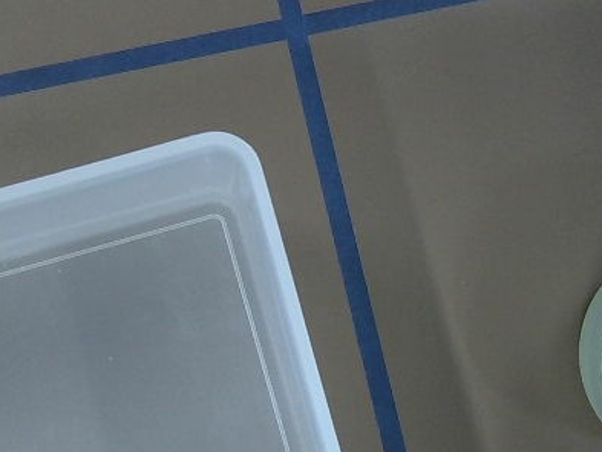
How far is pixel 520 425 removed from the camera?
12.84 inches

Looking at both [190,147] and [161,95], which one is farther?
[161,95]

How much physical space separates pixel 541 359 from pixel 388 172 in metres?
0.112

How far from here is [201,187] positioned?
0.940ft

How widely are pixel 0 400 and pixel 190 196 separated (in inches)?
4.66

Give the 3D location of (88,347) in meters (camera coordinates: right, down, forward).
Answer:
(-0.092, 0.052, 0.309)

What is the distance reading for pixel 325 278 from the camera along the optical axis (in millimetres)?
322

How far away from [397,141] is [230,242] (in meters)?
0.090

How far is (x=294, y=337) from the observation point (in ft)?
0.739

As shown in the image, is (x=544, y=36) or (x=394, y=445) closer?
(x=394, y=445)

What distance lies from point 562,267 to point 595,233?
0.075 feet

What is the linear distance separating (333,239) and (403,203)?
0.121 feet

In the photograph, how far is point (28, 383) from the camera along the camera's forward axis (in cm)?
30.5

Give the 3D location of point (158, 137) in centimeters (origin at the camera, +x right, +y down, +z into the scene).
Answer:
(-6.4, -4.0, 31.9)

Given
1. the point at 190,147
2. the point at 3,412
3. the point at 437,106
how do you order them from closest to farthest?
the point at 190,147
the point at 3,412
the point at 437,106

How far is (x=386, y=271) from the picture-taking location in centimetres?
32.5

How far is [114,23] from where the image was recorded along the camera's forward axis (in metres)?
0.320

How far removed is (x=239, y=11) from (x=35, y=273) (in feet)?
0.485

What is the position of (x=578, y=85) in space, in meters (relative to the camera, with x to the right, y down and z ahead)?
(0.132, -0.067, 0.340)

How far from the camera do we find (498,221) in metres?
0.332

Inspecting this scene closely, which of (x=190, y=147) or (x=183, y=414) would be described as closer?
(x=190, y=147)

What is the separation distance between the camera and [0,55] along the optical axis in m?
0.315

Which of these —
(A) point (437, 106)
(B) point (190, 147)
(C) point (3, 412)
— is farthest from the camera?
(A) point (437, 106)
